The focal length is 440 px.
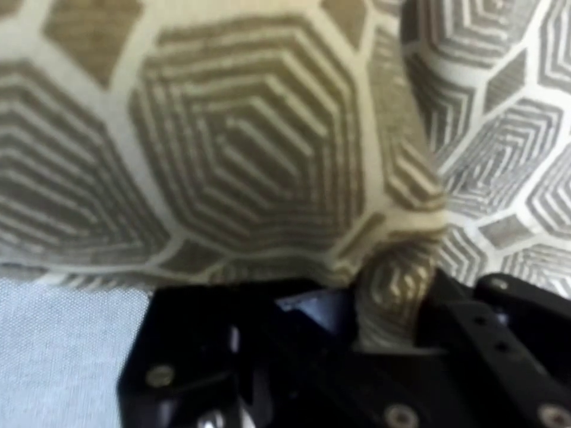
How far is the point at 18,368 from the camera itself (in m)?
0.208

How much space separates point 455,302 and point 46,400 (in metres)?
0.208

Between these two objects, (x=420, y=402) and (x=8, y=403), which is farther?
(x=8, y=403)

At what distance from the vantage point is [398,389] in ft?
0.245

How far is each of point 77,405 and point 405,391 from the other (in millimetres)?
208

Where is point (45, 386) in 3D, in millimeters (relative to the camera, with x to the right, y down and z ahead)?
(-119, 85, 215)

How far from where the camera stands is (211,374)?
87 mm

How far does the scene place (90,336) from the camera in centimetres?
22.1

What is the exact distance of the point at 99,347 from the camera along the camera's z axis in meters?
0.225

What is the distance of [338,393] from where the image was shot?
79mm

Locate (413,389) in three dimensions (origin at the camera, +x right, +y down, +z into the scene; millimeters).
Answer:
(22, 30, 75)

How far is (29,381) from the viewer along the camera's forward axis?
0.211 meters

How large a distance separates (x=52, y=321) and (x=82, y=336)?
1.6cm

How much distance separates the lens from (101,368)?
0.746ft

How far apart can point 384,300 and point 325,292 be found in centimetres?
2.2

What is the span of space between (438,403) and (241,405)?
4.0 cm

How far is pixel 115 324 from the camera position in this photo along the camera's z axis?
0.226 m

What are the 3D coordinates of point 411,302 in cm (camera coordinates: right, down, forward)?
(3.1, 2.2, 10.7)

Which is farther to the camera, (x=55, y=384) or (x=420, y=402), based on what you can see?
(x=55, y=384)
